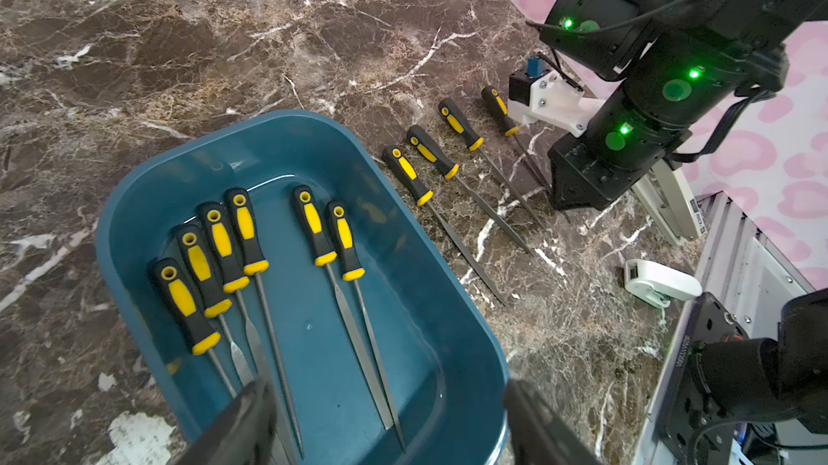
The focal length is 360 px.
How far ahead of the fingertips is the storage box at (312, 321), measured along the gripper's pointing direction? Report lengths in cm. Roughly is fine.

Close to 13 cm.

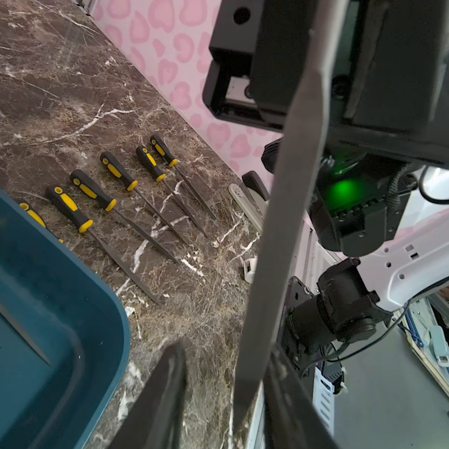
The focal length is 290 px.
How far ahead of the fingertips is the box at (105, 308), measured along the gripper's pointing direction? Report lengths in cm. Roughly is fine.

Close to 12 cm.

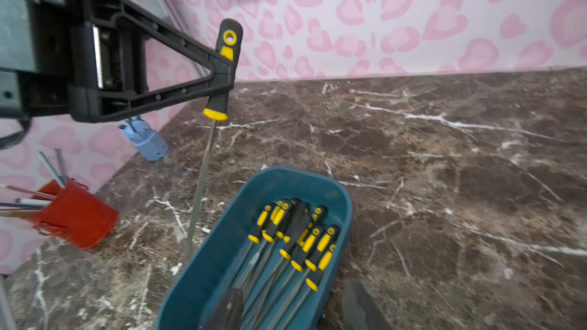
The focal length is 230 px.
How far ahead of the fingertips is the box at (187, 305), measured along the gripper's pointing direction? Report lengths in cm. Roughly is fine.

Close to 12 cm.

